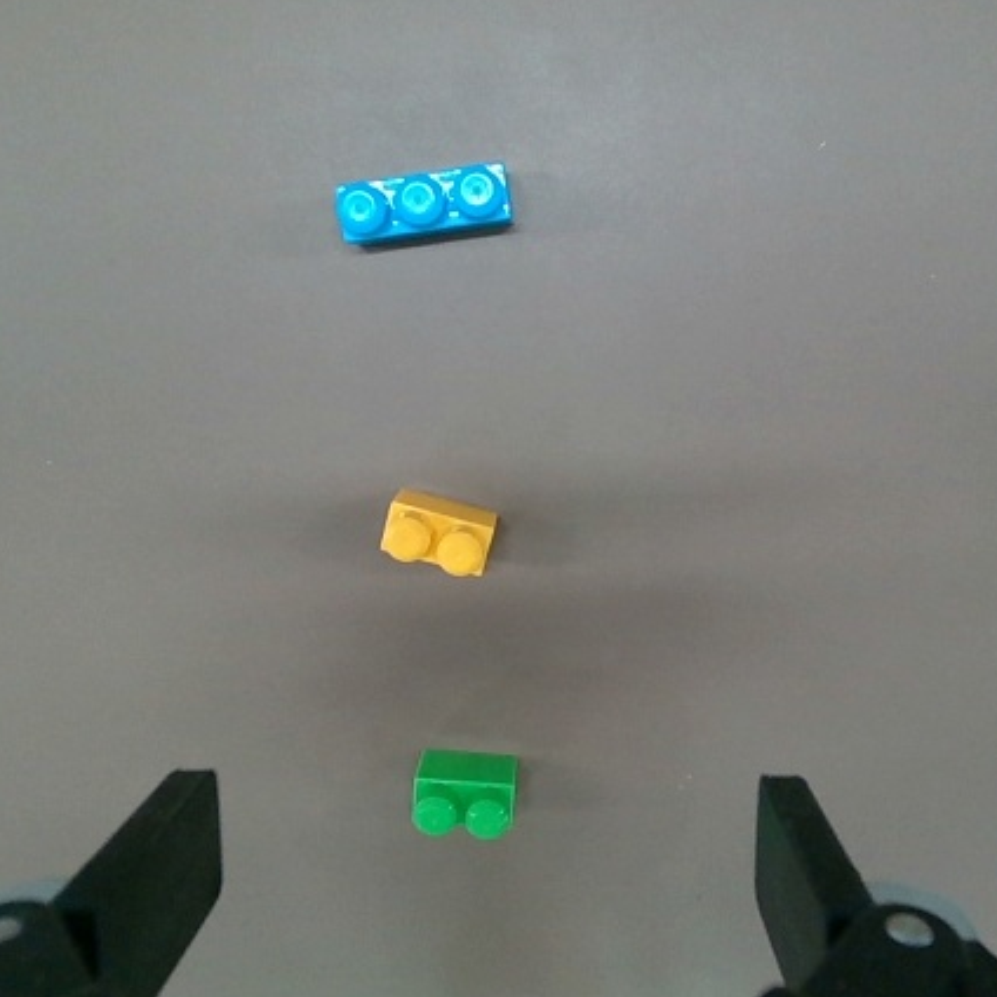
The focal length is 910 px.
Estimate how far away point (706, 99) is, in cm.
52.8
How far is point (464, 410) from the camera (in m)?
0.559
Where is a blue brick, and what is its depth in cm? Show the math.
Position in the image: (445, 203)
Edges: (336, 218), (508, 194)
Size in pixels = sqrt((508 - 336)^2 + (218 - 194)^2) = 174 px
True size: about 9.4 cm
Depth = focal length * true size / size in pixels = 910 * 9.4 / 174 = 49.2 cm
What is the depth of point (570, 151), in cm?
53.2
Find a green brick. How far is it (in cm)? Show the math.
Position in the image: (466, 791)
Edges: (415, 791), (514, 797)
Size in pixels = sqrt((514 - 415)^2 + (797 - 791)^2) = 99 px
True size: about 6.1 cm
Depth = focal length * true size / size in pixels = 910 * 6.1 / 99 = 56.1 cm
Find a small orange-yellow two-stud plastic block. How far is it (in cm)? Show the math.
Position in the image: (440, 532)
Edges: (386, 519), (488, 547)
Size in pixels = sqrt((488 - 386)^2 + (547 - 519)^2) = 106 px
True size: about 6.1 cm
Depth = focal length * true size / size in pixels = 910 * 6.1 / 106 = 52.4 cm
